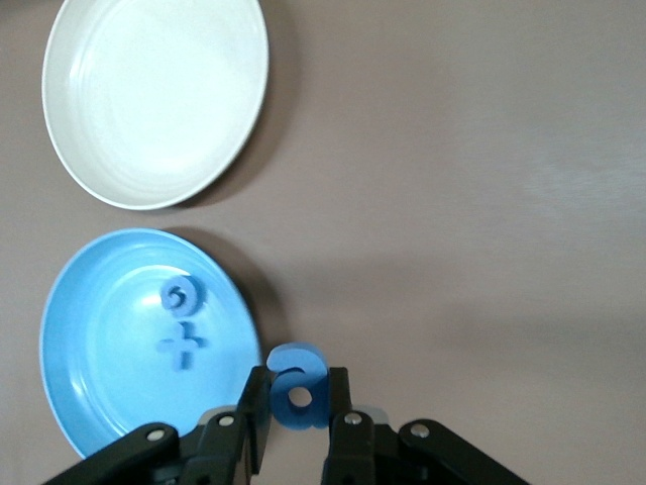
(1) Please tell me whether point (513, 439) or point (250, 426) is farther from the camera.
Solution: It would be point (513, 439).
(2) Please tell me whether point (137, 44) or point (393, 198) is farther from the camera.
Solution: It would be point (137, 44).
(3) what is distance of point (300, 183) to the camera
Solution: The depth is 27.9 cm.
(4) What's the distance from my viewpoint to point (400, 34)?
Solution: 25.7 cm, roughly.
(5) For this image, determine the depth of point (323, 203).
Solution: Looks like 27.5 cm.
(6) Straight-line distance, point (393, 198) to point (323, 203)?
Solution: Roughly 4.9 cm in a straight line.
